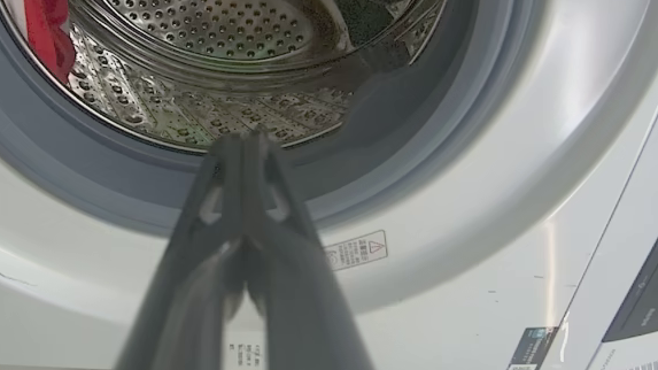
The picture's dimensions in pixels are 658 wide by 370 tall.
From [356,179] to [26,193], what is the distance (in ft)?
0.733

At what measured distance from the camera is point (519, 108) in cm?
34.5

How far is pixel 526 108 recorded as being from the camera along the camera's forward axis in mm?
345

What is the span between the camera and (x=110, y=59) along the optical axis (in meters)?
0.675

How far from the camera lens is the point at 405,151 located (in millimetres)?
360

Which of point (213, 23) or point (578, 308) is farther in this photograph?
point (213, 23)

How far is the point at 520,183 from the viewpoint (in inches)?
14.85

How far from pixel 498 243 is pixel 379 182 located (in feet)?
0.295

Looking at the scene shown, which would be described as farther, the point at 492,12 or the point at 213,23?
the point at 213,23

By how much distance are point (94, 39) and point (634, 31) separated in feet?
1.913

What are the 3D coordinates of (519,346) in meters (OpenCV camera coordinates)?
(0.141, 0.120, 0.463)

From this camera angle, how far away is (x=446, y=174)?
374 mm

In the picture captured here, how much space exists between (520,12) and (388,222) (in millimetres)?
162

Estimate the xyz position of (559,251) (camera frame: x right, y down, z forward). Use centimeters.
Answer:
(15.0, 4.2, 40.0)

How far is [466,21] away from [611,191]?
0.470 ft

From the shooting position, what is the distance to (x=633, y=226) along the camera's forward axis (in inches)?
15.51

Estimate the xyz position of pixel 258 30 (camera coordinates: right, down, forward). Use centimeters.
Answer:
(-9.2, -20.2, 72.0)

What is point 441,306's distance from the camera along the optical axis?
1.396 ft

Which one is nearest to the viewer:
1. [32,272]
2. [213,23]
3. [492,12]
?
[492,12]

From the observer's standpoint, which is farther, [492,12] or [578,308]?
[578,308]

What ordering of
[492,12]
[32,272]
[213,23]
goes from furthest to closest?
[213,23] > [32,272] > [492,12]

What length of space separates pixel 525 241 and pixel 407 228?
0.075m

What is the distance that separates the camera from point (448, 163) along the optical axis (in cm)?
36.9
